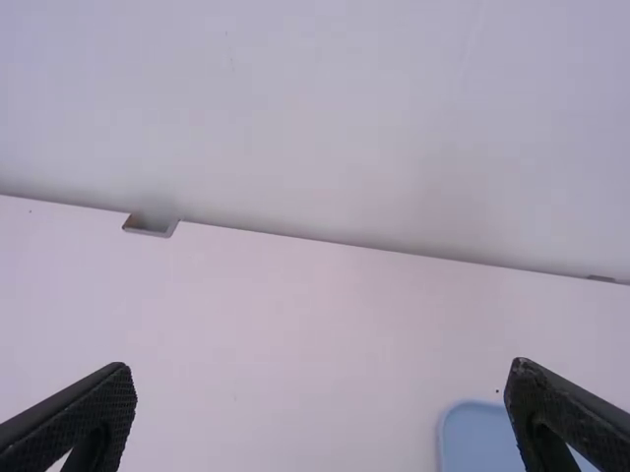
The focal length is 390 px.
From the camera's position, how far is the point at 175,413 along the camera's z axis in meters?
0.338

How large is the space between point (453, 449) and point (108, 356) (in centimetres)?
32.7

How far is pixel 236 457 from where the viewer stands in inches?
12.49

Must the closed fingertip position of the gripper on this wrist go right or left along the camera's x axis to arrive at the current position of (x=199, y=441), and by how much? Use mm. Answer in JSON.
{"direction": "left", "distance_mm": 100}

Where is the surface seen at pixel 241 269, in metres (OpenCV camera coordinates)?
(-0.087, 0.034, 0.450)

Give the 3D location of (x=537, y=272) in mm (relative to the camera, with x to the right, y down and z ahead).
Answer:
(277, 40, 478)

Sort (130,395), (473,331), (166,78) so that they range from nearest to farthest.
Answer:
(130,395), (166,78), (473,331)

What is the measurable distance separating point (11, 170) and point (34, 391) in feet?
1.034

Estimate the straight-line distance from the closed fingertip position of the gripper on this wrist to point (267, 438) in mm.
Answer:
274

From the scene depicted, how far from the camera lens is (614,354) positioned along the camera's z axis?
0.405m

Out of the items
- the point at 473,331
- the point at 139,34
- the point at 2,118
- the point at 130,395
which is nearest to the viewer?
the point at 130,395

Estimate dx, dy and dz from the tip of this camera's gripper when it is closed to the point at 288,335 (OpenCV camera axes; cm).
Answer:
(-2.9, 6.3, 30.2)

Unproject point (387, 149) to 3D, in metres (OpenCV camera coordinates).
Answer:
(0.074, -0.095, 0.403)

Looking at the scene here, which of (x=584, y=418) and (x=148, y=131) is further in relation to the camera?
(x=148, y=131)

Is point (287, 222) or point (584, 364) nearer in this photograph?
point (584, 364)

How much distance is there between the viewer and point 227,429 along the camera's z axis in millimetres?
332

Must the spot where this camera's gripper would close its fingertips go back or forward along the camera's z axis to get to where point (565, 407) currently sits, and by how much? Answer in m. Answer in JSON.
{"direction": "back", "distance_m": 0.023}

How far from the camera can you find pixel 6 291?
0.408m

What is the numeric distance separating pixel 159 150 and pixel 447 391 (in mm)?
402

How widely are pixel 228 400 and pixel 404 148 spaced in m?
0.299

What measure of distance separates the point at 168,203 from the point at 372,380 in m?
0.336

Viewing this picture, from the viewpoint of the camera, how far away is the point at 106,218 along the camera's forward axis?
1.610ft

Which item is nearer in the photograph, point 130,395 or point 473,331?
point 130,395

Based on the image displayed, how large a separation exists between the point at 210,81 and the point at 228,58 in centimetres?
3.2

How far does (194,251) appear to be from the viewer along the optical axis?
464mm

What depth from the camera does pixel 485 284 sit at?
0.460 meters

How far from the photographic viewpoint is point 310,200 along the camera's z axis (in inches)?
18.44
